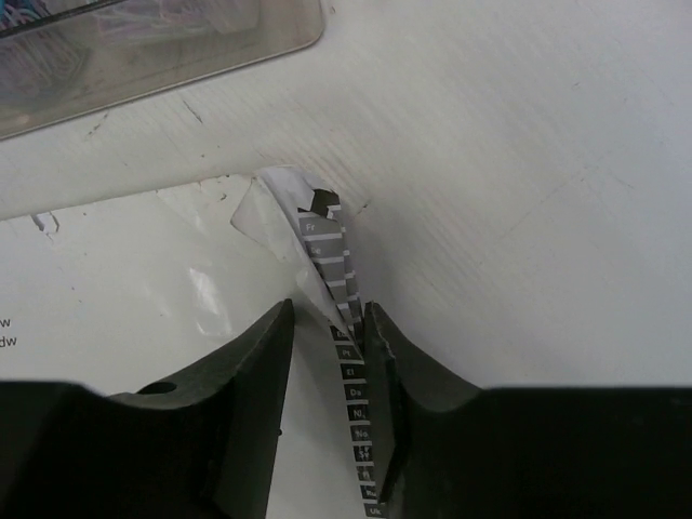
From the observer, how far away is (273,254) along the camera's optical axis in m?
0.17

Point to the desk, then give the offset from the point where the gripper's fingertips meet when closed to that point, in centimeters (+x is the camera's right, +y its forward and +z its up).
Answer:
[519, 130], offset (7.1, 0.9, 6.7)

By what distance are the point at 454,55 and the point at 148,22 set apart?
117 millimetres

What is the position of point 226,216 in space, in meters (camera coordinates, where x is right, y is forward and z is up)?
(-0.047, 0.166, 0.019)

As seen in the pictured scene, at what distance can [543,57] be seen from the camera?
0.509 ft

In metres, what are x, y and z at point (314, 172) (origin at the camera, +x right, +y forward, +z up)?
(-0.012, 0.162, 0.036)

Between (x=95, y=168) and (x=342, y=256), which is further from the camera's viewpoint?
(x=95, y=168)

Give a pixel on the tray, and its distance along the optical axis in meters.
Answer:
(162,43), 0.161 meters

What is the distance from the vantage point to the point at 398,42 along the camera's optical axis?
0.514 feet

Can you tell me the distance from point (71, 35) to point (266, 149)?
87 millimetres

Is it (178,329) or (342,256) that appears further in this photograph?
(178,329)

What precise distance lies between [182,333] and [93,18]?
4.98 inches

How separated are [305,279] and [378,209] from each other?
1.61 inches

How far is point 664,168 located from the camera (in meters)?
0.16

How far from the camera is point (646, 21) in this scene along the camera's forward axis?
0.500 ft

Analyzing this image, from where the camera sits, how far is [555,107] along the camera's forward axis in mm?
157

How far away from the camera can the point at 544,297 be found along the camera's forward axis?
0.538 ft

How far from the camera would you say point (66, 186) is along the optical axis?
16.8 cm

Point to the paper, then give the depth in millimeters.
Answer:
(130,281), 171 millimeters
